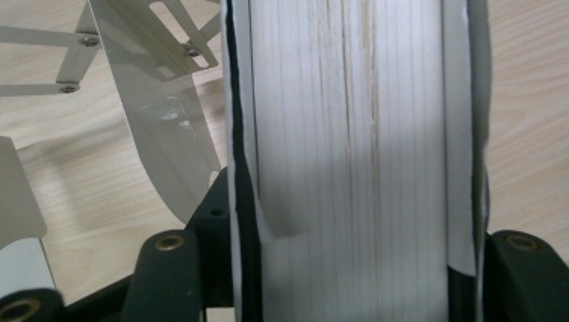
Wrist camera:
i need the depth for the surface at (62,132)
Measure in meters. 0.26 meters
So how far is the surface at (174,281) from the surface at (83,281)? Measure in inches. 10 inches
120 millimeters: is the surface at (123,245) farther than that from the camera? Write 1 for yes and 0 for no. 1
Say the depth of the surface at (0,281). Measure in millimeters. 258 millimeters
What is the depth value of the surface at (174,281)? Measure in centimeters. 6 centimeters
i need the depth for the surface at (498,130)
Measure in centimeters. 27 centimeters
